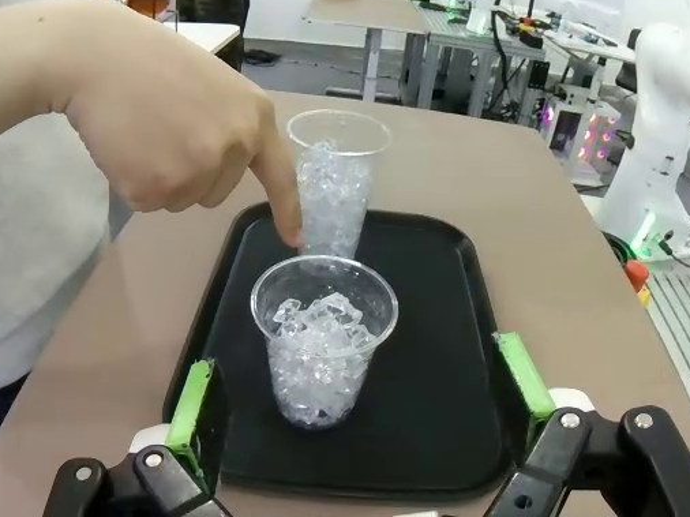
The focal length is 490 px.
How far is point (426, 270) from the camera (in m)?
0.512
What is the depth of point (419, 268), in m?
0.513
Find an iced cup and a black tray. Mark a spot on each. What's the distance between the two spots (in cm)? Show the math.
Iced cup: pixel (323, 308), depth ≈ 33.5 cm
Black tray: pixel (423, 435), depth ≈ 34.7 cm
Difference in the image plane ≈ 12.6 cm
Depth difference = 34.7 - 33.5 = 1.2 cm
Distance = sqrt(difference in the image plane^2 + depth difference^2) = sqrt(12.6^2 + 1.2^2) = 12.7 cm
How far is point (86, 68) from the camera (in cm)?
19.1
